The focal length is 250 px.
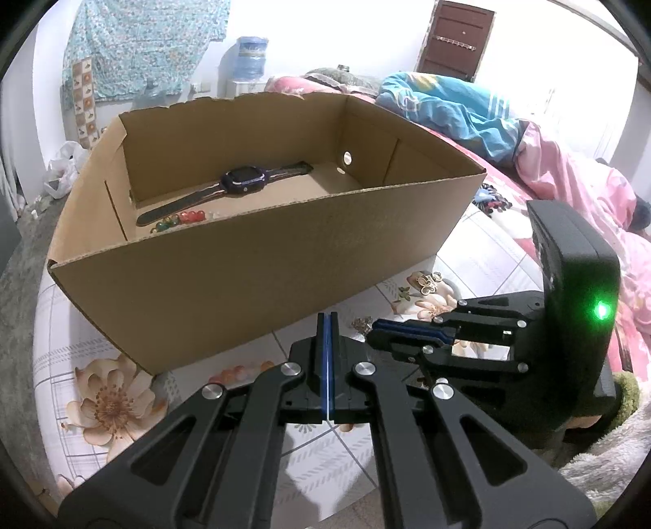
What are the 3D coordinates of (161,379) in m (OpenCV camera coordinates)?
(-0.110, 0.080, 0.123)

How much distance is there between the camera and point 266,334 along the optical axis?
0.167m

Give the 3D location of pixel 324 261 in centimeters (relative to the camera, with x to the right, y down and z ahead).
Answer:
(-0.2, 0.1, 13.3)

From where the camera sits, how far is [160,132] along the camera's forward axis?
193mm

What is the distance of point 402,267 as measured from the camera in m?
0.225

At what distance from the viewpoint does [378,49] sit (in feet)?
6.240

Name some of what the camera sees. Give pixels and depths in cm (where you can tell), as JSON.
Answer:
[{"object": "floral bedsheet", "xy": [479, 260], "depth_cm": 26.7}, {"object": "small chain", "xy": [361, 323]}]

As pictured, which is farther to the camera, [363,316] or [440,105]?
[440,105]

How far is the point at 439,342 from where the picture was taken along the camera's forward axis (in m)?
0.138

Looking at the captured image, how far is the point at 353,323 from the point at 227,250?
12.7 centimetres

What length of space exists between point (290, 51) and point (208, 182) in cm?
211.5

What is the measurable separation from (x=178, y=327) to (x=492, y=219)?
1.415 ft

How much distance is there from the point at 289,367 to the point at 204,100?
263 mm

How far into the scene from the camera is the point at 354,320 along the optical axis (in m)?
0.190

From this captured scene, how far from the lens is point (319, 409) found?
66 mm

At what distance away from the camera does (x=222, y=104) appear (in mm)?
215

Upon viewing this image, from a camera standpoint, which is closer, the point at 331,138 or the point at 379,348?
the point at 379,348

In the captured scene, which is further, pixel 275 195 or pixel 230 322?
pixel 275 195
